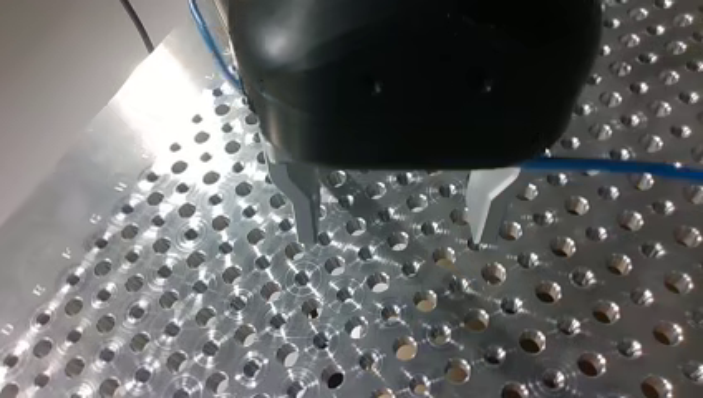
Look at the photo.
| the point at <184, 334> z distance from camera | 0.196 meters |
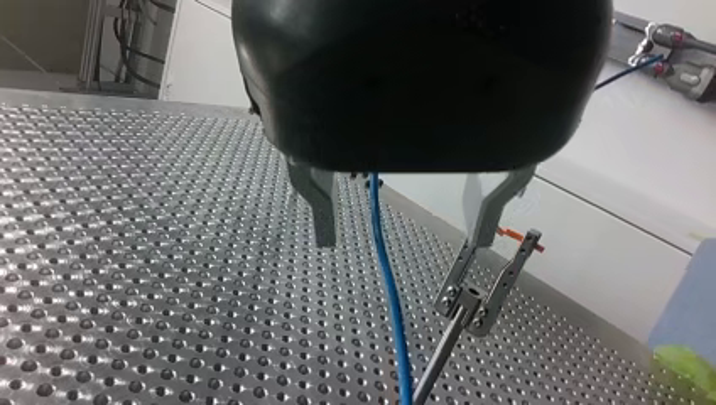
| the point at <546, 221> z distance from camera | 1.089 meters |
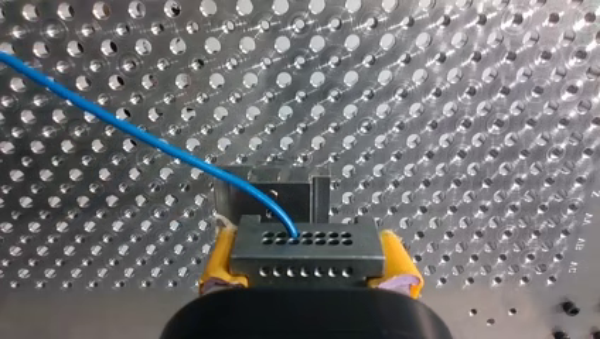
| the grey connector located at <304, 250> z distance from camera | 0.102 meters |
